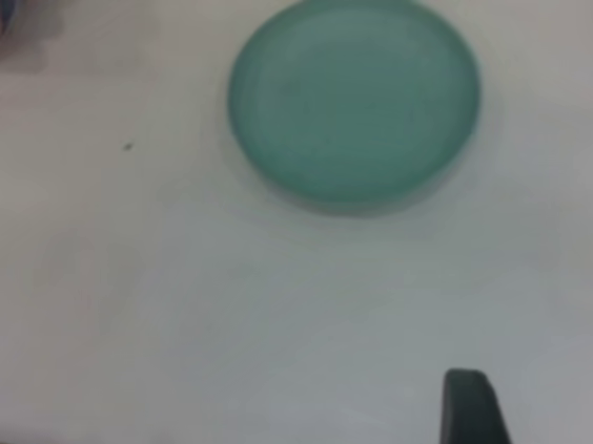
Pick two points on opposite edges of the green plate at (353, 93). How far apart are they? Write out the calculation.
Physical size ≈ 19.7 cm
Opposite edges: (229, 101), (478, 101)
Size in the image = 478 - 229 = 249 px
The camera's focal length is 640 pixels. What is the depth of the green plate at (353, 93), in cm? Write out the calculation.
Depth = focal length × physical size / size in the image = 640 × 19.7 / 249 = 50.6 cm
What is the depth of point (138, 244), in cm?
49.1
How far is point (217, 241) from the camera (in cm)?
48.8
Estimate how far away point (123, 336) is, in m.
0.466
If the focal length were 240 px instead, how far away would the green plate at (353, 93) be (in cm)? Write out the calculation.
Depth = focal length × physical size / size in the image = 240 × 19.7 / 249 = 19.0 cm
